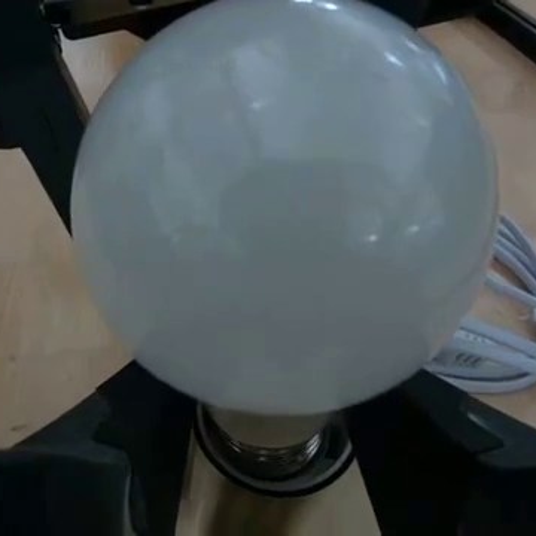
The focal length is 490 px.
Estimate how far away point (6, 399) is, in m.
0.20
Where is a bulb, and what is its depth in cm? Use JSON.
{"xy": [285, 183], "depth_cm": 5.6}
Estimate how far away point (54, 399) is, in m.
0.20
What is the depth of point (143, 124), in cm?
6.0
